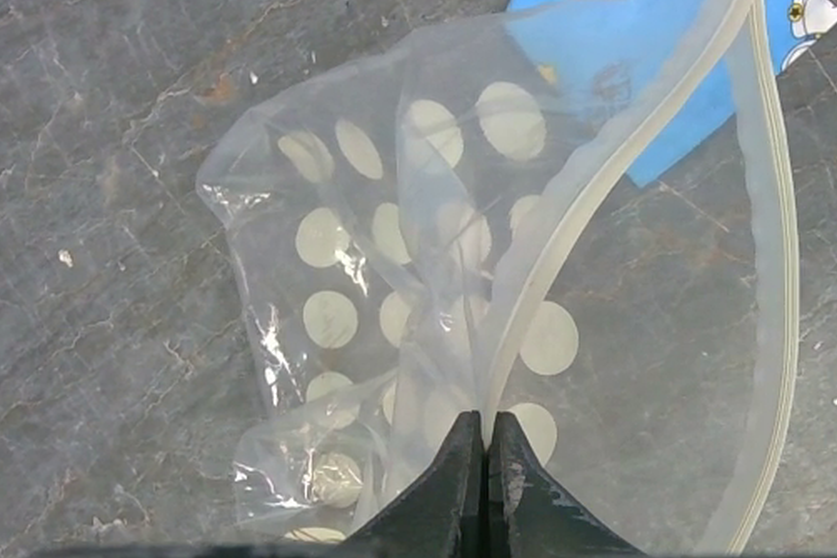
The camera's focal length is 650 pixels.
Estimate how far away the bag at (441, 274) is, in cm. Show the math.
True size ≈ 27.0 cm
Edges: (243, 295), (795, 239)
Size in the image = √((795 − 243)² + (295 − 239)²) = 555 px
Depth = focal length × true size ÷ size in the image = 650 × 27.0 ÷ 555 = 31.6 cm
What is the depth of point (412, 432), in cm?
33.0
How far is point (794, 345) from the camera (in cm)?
29.5
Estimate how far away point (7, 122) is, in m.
0.35
